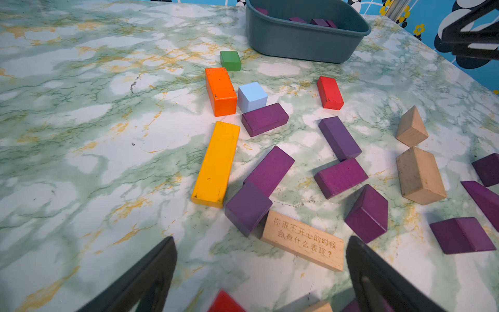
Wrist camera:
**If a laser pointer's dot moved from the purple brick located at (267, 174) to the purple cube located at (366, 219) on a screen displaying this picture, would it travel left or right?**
right

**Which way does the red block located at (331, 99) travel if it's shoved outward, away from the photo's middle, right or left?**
right

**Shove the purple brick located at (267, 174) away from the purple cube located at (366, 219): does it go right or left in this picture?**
left

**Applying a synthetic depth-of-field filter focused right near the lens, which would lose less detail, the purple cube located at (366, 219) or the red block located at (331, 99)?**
the purple cube

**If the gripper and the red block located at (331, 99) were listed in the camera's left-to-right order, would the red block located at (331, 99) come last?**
yes

